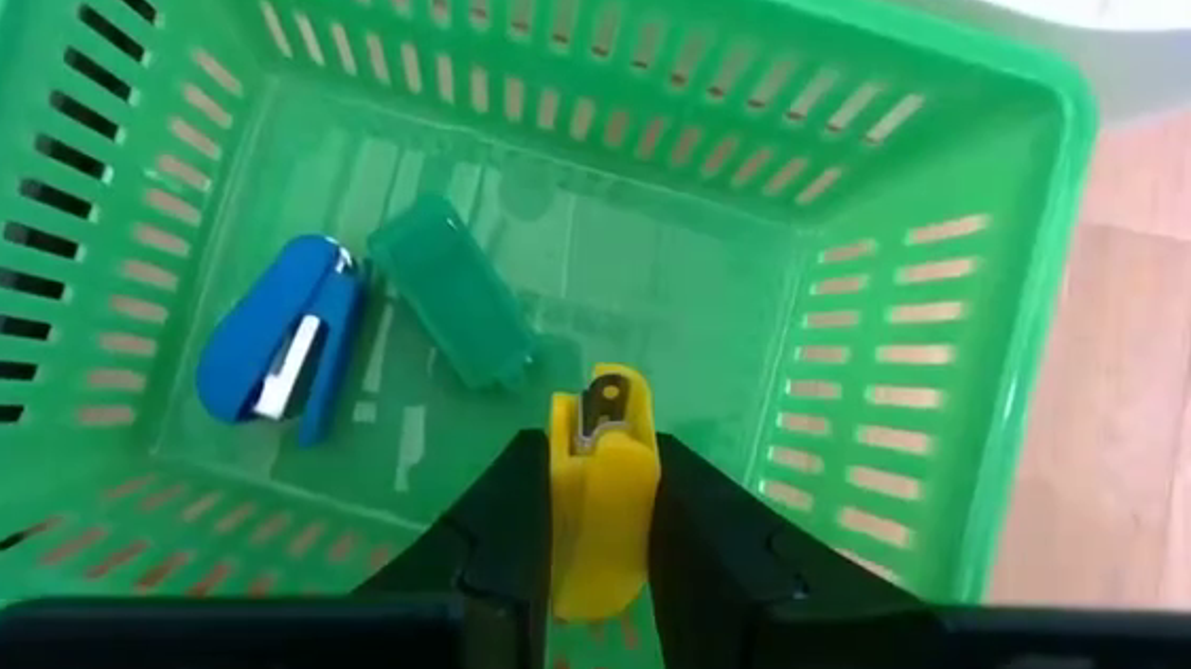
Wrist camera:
the green stapler at pixel (452, 299) actual length = 3.9 centimetres
nearer to lens (the blue stapler at pixel (280, 348) / the little yellow stapler at pixel (598, 492)) = the little yellow stapler
line length the green basket at pixel (954, 316) to the little yellow stapler at pixel (598, 492) = 6.1 centimetres
